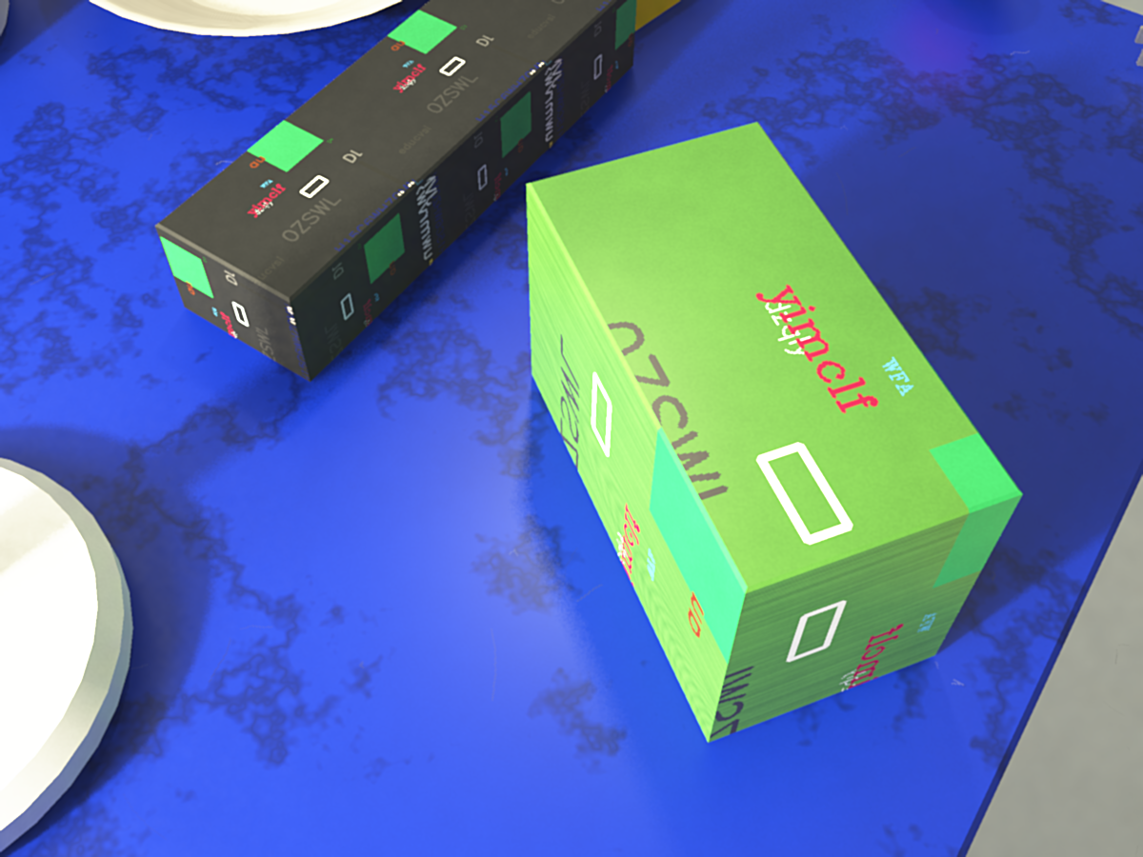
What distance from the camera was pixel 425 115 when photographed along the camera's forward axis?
385mm

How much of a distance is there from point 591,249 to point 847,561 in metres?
0.096

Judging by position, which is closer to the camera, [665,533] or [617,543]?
[665,533]

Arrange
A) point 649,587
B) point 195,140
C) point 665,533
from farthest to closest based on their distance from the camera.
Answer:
point 195,140
point 649,587
point 665,533

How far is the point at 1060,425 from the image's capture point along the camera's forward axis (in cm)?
36.5

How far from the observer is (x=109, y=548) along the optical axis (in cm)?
32.3

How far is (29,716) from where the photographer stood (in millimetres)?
292

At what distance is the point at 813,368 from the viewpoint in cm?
27.8

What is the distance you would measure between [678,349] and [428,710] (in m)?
0.109

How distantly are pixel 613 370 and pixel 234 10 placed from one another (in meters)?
0.262

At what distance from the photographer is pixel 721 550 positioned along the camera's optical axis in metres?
0.252

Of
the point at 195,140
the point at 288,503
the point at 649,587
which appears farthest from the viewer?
the point at 195,140

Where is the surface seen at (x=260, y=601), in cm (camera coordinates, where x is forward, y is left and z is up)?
(33.0, 8.0, -4.5)

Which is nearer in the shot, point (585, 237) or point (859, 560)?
point (859, 560)

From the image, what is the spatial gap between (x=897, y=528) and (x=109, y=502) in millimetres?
212

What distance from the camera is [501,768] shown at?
0.304 m

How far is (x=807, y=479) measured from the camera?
261 millimetres

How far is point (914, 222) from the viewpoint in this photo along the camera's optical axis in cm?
41.1

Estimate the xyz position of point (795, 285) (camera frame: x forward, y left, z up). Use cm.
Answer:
(29.2, -5.1, 3.3)

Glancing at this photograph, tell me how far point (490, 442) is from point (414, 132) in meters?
0.097

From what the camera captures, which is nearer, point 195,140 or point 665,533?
point 665,533

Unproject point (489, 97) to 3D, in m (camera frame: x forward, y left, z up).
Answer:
(0.390, 0.025, 0.101)

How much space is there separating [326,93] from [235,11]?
0.101 m
